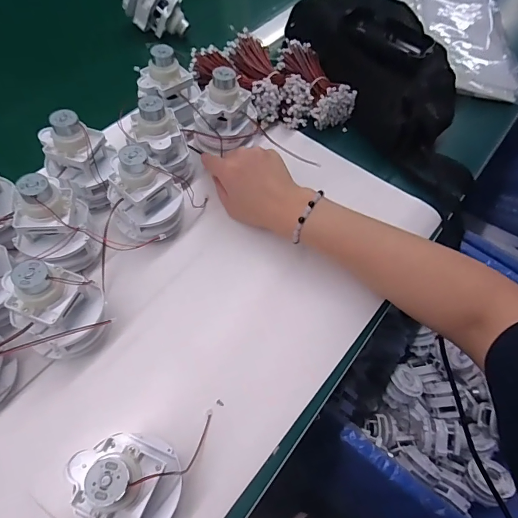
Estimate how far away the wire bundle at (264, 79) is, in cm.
46.8
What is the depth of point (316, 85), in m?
0.444
